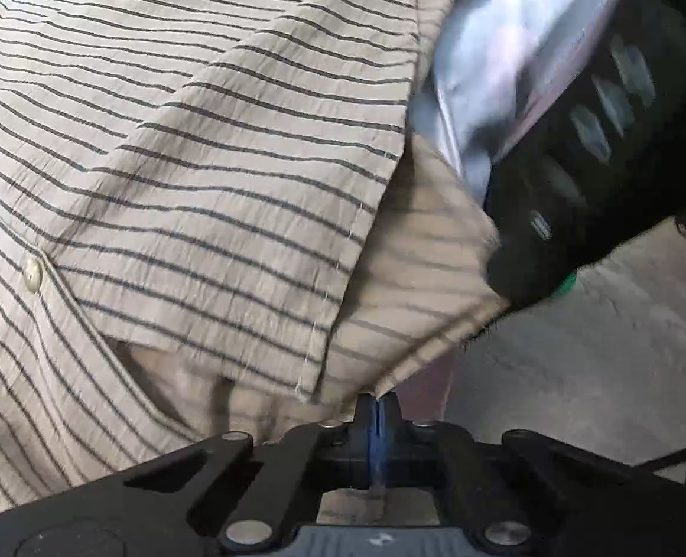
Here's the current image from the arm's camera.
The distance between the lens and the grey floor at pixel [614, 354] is fifty-six centimetres.
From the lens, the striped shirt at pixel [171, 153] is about eighteen centimetres away.
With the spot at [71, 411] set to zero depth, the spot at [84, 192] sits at three centimetres.
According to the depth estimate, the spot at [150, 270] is seventeen centimetres from the camera.
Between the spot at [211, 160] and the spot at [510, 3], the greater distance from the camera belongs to the spot at [510, 3].
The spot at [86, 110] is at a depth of twenty centimetres.
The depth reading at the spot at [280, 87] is nineteen centimetres.
